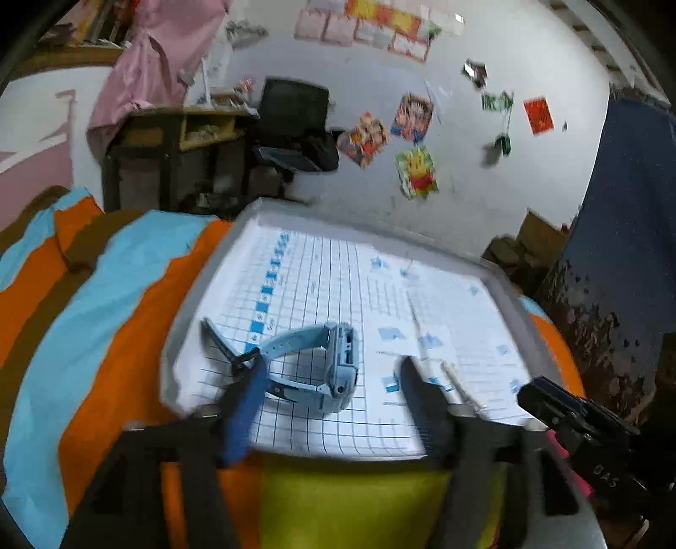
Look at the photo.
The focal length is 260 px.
<question>Next: depth of the desk at (x=178, y=139) minus depth of the clip at (x=459, y=386). Report lengths in mm. Reply in plain English.</question>
<answer>About 423 millimetres further away.</answer>
<question>depth of the spot at (x=333, y=354)
Report lengths in mm. Reply in plain English.</question>
<answer>148 millimetres from the camera.</answer>
<question>Could you estimate how much farther the spot at (x=322, y=198) is from the camera than the light blue watch at (x=330, y=363), in mm? Reply in plain English.</question>
<answer>Around 1766 millimetres deeper.</answer>
<question>Find which of the spot at (x=253, y=287) and the grey tray at (x=199, y=278) lies farther from the camera. Reply in plain English.</question>
<answer>the spot at (x=253, y=287)</answer>
